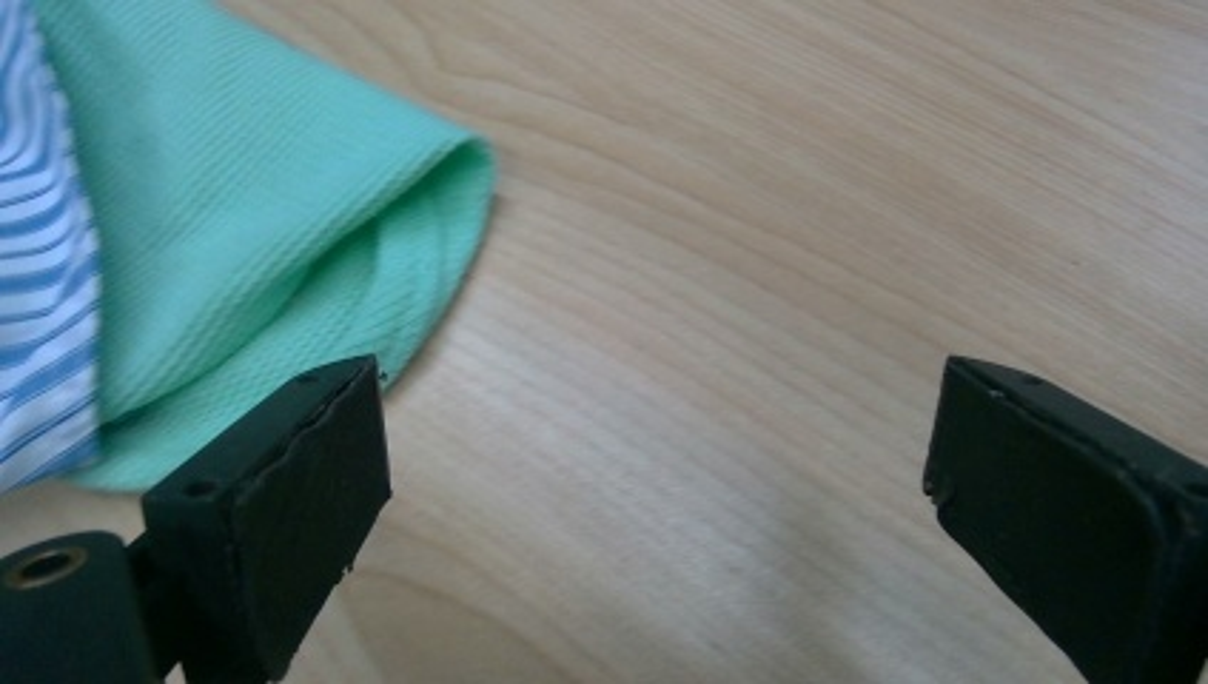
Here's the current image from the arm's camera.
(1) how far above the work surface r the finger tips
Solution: about 1.0 in
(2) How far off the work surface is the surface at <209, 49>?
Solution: about 0.8 in
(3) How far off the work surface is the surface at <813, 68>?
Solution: about 0.0 in
